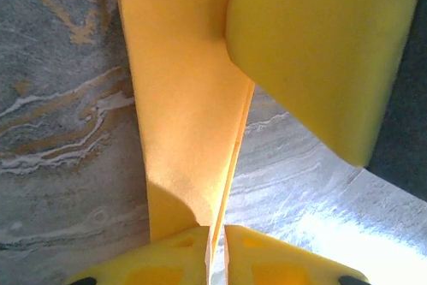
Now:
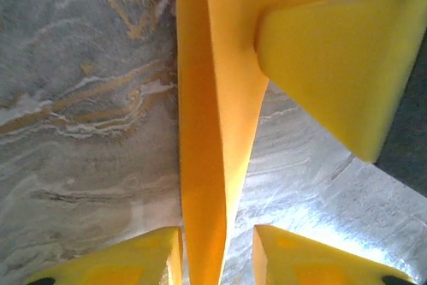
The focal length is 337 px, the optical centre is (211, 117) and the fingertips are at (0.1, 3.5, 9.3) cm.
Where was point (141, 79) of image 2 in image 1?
[97, 93]
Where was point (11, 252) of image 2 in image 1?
out of view
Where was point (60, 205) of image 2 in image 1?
[6, 256]
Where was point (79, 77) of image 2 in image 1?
[10, 98]
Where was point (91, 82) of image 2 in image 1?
[29, 103]
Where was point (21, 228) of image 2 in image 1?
out of view
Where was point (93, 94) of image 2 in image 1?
[33, 118]
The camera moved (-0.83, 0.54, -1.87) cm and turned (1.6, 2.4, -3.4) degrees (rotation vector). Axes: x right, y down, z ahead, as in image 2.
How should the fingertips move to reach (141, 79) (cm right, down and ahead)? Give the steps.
Match in image 1: (97, 93)
Lens distortion: small
With the camera's turn undone = (97, 93) rotated by (-1.6, -2.4, 3.4) degrees = (83, 95)
Shift in x = 83 - 141 = -58 px
Pixels from centre = 83 - 211 = -128 px
Depth = (focal length * move right - pixels from centre * move ahead) / shift = (337 * (-0.83) - (-128) * (-1.87)) / (-58) = (-279.71 - 239.36) / (-58) = -519.07 / (-58) = 8.9 cm
Right of the camera = (x - centre x) * depth / focal length = (141 - 211) * 8.9 / 337 = -1.8 cm
Down from the camera = (y - centre y) * depth / focal length = (79 - 117) * 8.9 / 337 = -1.0 cm
Offset = (right, down, depth) - fingertips = (-1.8, -1.0, 8.9) - (0.1, 3.5, 9.3) = (-1.9, -4.5, -0.4) cm
Would the fingertips close on that exact spot? no
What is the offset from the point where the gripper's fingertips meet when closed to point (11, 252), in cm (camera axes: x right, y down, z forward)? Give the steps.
Match in image 1: out of view, so can't triangulate
Depth by eye ≈ 8.0 cm
Right of the camera = (x - centre x) * depth / focal length = (11 - 211) * 8.0 / 337 = -4.7 cm
Down from the camera = (y - centre y) * depth / focal length = (252 - 117) * 8.0 / 337 = 3.2 cm
Offset = (right, down, depth) - fingertips = (-4.7, 3.2, 8.0) - (0.1, 3.5, 9.3) = (-4.8, -0.3, -1.3) cm
Would the fingertips close on that exact spot? maybe
